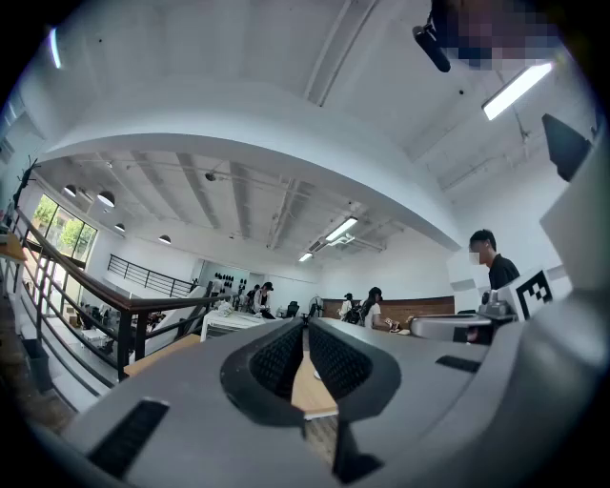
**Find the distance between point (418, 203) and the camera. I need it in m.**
1.409

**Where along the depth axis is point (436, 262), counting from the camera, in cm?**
239.9

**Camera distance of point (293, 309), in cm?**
542.5

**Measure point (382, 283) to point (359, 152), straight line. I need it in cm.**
354.5

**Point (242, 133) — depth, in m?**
0.897

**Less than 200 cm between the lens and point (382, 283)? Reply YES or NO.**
NO

